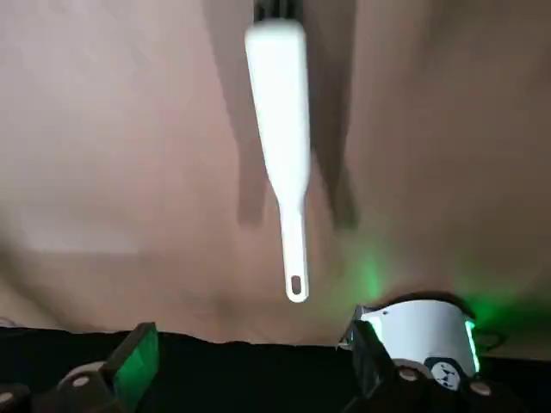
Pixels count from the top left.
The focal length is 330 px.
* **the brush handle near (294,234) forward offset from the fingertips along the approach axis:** 16.7 centimeters
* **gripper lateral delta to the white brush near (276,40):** Right: 0.8 centimeters
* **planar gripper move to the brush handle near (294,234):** Right: 2.5 centimeters / up: 1.0 centimeters
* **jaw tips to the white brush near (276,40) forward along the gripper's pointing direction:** 7.0 centimeters
